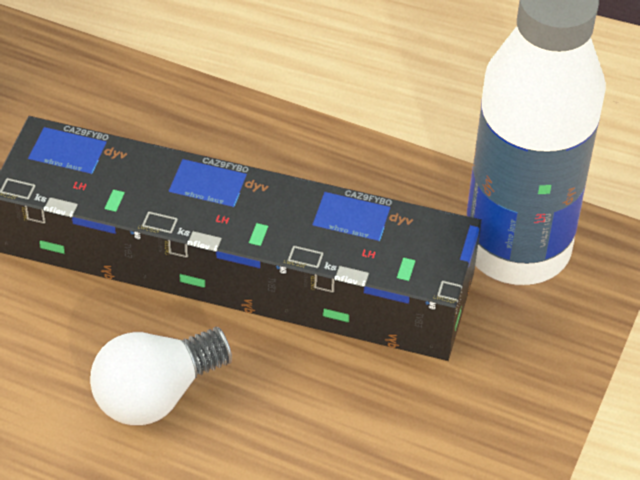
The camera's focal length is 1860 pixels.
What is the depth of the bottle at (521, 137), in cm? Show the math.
Real span ≈ 4.7 cm
Endpoints: (477, 131), (593, 147)
Apparent span = √((593 − 477)² + (147 − 131)²) = 117 px
Distance = focal length × real span / apparent span = 1860 × 4.7 / 117 = 74.7 cm
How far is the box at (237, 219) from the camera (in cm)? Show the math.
Real span ≈ 6.1 cm
Endpoints: (217, 305), (250, 166)
Apparent span = √((250 − 217)² + (305 − 166)²) = 143 px
Distance = focal length × real span / apparent span = 1860 × 6.1 / 143 = 79.3 cm
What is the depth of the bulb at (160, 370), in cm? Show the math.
Real span ≈ 3.2 cm
Endpoints: (158, 336), (164, 415)
Apparent span = √((164 − 158)² + (415 − 336)²) = 79 px
Distance = focal length × real span / apparent span = 1860 × 3.2 / 79 = 75.3 cm
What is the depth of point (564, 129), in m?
0.735
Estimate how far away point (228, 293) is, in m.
0.792
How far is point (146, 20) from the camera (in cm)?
90.9
